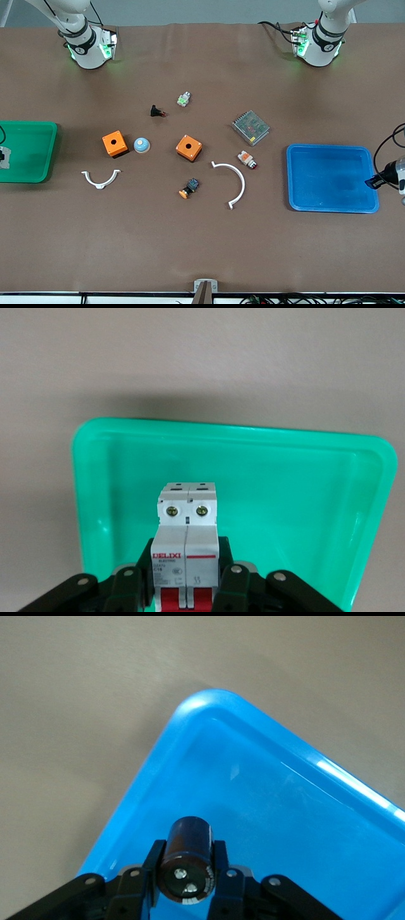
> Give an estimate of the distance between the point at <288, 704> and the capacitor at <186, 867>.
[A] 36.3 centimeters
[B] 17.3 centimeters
[B]
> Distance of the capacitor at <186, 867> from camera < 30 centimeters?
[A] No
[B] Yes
[B]
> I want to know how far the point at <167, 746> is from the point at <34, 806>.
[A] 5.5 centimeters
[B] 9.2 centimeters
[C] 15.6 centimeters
[C]
